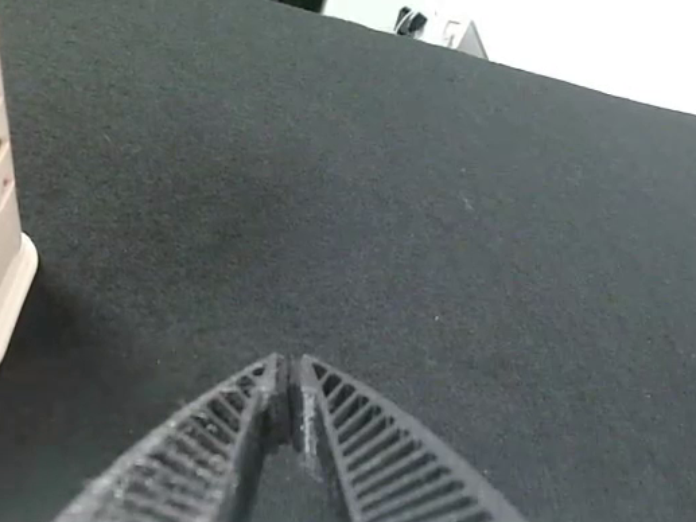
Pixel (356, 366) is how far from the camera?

24.0 centimeters.

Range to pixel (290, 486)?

It's about 20.4 centimeters away.

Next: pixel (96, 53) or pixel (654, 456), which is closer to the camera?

Pixel (654, 456), I think.

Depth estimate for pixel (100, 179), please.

Looks like 26.9 centimeters.

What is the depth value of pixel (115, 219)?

The depth is 25.6 centimeters.

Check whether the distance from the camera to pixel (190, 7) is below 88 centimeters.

yes

